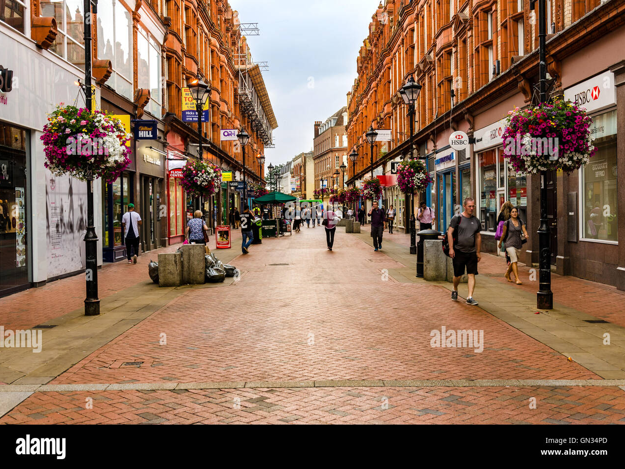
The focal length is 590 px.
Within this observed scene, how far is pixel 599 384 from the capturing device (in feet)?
18.3

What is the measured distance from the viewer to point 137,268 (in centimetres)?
1788

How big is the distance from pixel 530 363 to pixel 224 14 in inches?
2040

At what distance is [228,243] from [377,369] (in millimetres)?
20491

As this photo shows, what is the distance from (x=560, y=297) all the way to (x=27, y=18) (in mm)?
12480

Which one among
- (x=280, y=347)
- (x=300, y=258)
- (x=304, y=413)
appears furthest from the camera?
(x=300, y=258)

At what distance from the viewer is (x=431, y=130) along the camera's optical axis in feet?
104

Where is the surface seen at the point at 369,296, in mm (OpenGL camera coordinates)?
(1110, -1201, -11502)

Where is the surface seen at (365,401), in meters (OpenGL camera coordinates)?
(0.45, -1.43, -5.08)

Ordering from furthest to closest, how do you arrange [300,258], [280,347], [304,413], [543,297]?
1. [300,258]
2. [543,297]
3. [280,347]
4. [304,413]

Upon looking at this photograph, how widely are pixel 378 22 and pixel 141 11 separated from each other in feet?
116

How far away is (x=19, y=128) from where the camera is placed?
1269 cm

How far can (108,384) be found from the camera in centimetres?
572

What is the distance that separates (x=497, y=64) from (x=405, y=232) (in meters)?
19.8

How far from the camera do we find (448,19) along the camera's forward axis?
29.2m

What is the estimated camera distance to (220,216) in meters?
47.1

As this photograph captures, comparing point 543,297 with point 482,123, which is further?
point 482,123

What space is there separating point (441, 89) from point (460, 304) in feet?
69.7

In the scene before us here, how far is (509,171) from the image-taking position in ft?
64.3

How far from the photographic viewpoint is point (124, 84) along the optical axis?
2165 cm

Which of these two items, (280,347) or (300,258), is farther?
(300,258)

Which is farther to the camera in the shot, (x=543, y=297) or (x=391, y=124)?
(x=391, y=124)

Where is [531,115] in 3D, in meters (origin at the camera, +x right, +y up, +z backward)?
(3.66, 2.00, -9.96)
